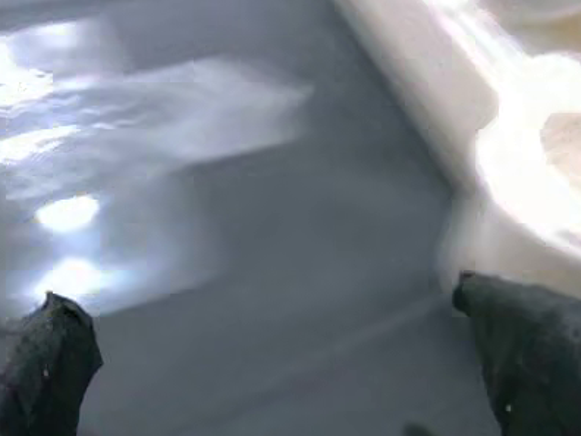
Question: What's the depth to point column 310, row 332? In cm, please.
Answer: 15.7 cm

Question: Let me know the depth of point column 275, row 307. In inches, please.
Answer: 6.3 in

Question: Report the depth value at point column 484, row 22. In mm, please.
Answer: 212 mm

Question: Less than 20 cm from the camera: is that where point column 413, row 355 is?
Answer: yep

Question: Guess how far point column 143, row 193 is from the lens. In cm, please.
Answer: 18.1 cm

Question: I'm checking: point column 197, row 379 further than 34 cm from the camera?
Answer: nope

